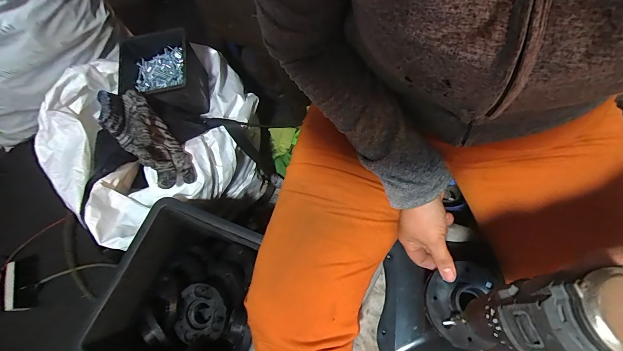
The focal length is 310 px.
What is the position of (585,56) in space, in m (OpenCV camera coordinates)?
(0.159, -0.069, 0.178)

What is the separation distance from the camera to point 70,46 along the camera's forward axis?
2.499 feet

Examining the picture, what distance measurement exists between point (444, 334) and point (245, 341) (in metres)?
0.269

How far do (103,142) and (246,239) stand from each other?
1.130 feet

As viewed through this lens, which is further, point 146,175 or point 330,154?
point 146,175

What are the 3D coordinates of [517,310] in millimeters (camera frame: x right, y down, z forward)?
(143, 93, 213)

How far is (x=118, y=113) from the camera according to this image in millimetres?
517

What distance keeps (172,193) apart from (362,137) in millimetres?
406

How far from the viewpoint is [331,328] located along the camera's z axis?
14.08 inches

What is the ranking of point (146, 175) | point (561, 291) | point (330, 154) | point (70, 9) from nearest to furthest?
1. point (561, 291)
2. point (330, 154)
3. point (146, 175)
4. point (70, 9)

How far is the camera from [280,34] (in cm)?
32.1

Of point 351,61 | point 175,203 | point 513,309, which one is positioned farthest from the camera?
point 175,203

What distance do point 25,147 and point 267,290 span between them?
993mm

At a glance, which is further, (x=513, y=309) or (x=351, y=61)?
(x=351, y=61)

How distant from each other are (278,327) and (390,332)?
176 millimetres

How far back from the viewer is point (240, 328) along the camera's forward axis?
473mm

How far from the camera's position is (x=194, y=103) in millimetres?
623

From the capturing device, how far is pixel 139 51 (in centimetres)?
62.0

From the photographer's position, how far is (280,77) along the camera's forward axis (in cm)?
79.7

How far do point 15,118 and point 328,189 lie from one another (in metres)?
0.910

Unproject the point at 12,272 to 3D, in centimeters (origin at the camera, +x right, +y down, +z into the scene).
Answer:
(-67.4, 21.9, 69.6)

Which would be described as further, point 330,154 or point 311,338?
point 330,154

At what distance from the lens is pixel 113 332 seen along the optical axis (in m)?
0.498
